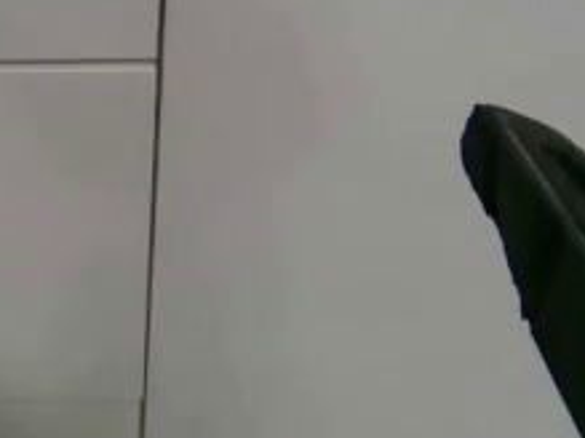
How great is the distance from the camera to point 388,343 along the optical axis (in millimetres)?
517

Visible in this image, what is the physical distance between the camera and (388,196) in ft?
1.402

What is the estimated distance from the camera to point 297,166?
40.2cm

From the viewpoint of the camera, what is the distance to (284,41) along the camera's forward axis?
349mm

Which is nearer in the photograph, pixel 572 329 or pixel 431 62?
pixel 572 329

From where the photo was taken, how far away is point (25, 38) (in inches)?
12.73

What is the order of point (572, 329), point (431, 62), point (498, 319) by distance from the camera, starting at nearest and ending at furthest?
1. point (572, 329)
2. point (431, 62)
3. point (498, 319)

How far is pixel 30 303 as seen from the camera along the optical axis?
1.453 feet

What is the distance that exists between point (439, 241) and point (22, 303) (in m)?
0.211

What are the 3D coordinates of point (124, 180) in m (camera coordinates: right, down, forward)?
(-0.076, -0.017, 0.390)

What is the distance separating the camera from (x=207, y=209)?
41.3 cm

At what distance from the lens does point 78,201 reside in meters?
0.395

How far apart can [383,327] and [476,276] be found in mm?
58

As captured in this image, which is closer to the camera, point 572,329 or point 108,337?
point 572,329

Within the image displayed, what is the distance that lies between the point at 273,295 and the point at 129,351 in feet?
0.288

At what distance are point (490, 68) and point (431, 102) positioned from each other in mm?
27

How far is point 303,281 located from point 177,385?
11.2cm

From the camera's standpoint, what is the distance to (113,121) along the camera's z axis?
14.30 inches

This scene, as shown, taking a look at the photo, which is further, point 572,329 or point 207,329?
point 207,329

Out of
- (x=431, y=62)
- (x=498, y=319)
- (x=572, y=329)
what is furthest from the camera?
(x=498, y=319)

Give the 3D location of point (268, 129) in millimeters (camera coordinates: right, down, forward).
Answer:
(-12, -39, 382)

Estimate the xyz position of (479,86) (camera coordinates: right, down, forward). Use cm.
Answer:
(7.4, -5.6, 38.6)

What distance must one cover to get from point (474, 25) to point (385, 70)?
37mm
